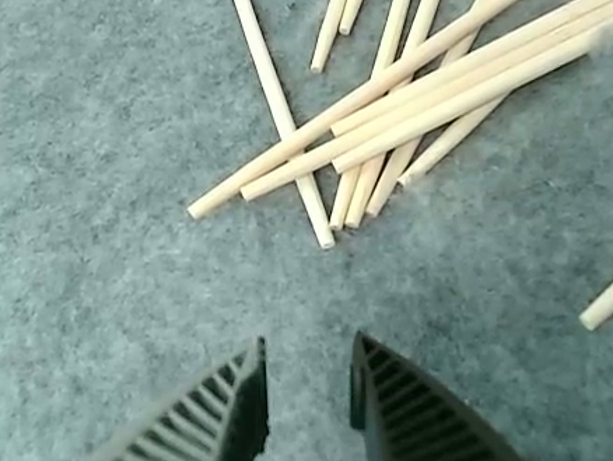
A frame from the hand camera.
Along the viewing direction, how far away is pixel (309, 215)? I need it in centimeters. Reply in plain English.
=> Seen from the camera, pixel (309, 215) lies at a depth of 15.6 cm.
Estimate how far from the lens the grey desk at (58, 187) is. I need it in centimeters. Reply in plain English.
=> The range from the camera to the grey desk at (58, 187) is 19.2 cm.
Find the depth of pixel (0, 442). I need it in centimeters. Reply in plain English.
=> Pixel (0, 442) sits 16.7 cm from the camera.
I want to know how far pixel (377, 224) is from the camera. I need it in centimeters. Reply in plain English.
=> Measured from the camera, pixel (377, 224) is 15.4 cm away.
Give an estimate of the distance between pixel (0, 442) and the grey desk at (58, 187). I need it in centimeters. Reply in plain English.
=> distance from pixel (0, 442) to the grey desk at (58, 187) is roughly 7.2 cm
